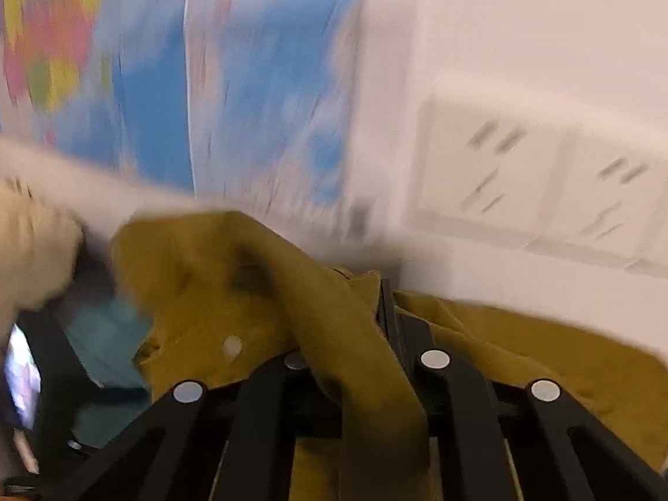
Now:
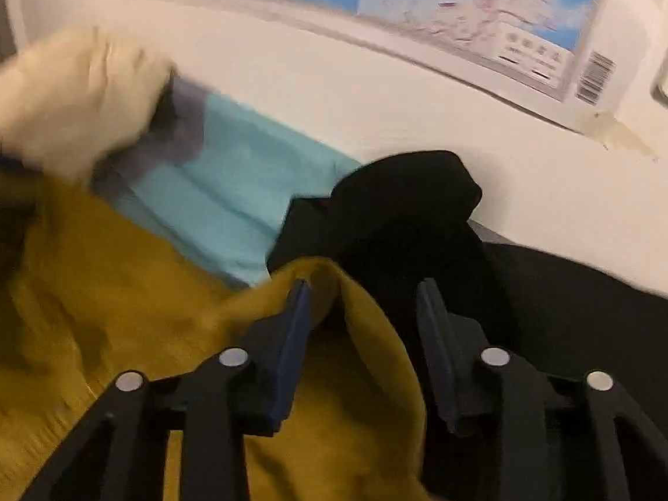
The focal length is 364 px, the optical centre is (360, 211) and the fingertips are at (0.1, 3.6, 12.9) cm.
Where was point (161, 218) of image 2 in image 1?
[97, 355]
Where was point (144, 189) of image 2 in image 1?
[80, 328]
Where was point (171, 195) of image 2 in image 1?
[103, 333]
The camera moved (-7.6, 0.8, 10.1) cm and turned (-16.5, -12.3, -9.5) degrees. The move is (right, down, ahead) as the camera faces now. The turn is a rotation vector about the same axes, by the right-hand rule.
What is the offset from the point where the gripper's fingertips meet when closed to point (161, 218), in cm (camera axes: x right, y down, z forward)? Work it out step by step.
Same point in image 1: (97, 355)
Lens distortion: too large to triangulate
Estimated depth ≈ 25.2 cm
Right of the camera ≈ -15.4 cm
Down from the camera ≈ 0.6 cm
Offset = (right, down, depth) − fingertips = (-15.4, 0.6, 25.2) − (0.1, 3.6, 12.9) = (-15.5, -3.0, 12.3) cm
Between the fingers? no
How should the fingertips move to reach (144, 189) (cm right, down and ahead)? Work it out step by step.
Same point in image 1: (80, 328)
Lens distortion: too large to triangulate
Estimated depth ≈ 27.0 cm
Right of the camera ≈ -18.3 cm
Down from the camera ≈ -1.9 cm
Offset = (right, down, depth) − fingertips = (-18.3, -1.9, 27.0) − (0.1, 3.6, 12.9) = (-18.4, -5.5, 14.1) cm
Between the fingers? no
